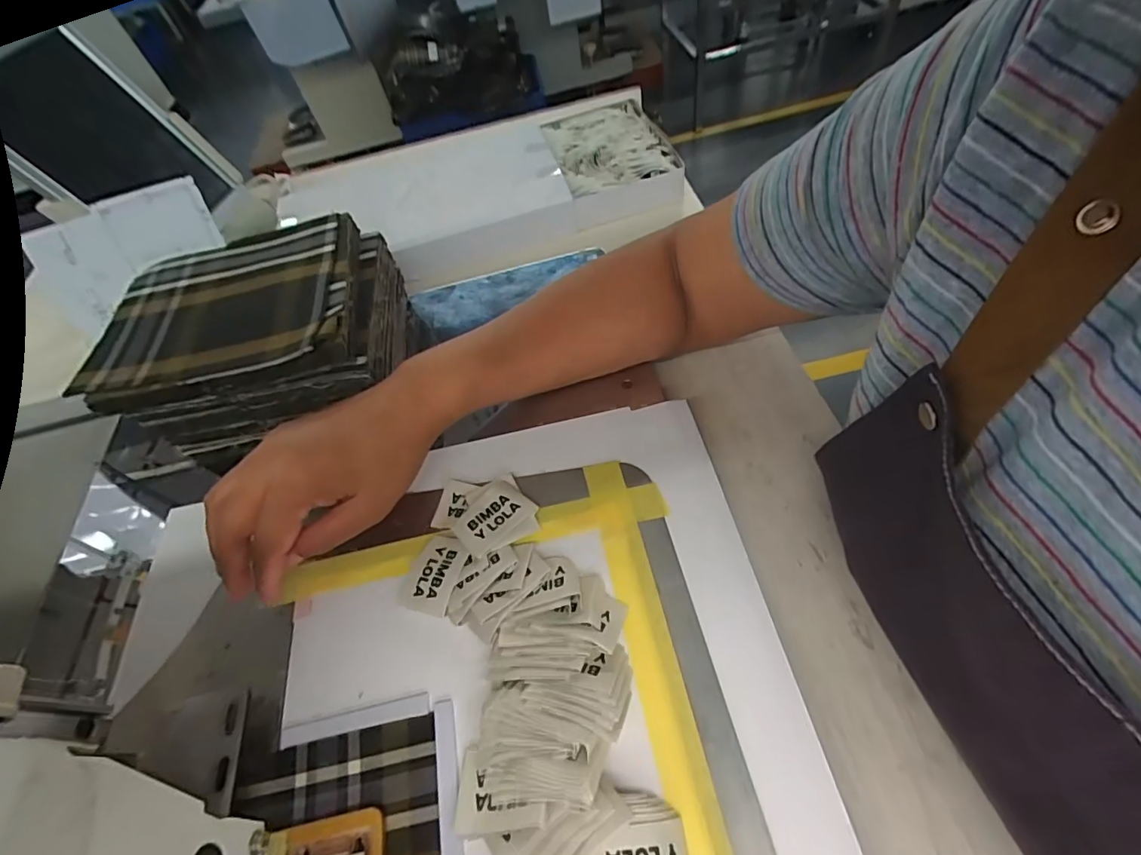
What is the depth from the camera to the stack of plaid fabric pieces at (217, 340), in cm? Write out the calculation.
Edges: (66, 394), (382, 236)
Actual span across the view ≈ 27.0 cm
Span in the image = √((382 − 66)² + (394 − 236)²) = 353 px
Focal length ≈ 510 px
Depth = focal length × actual span ÷ span in the image = 510 × 27.0 ÷ 353 = 39.0 cm
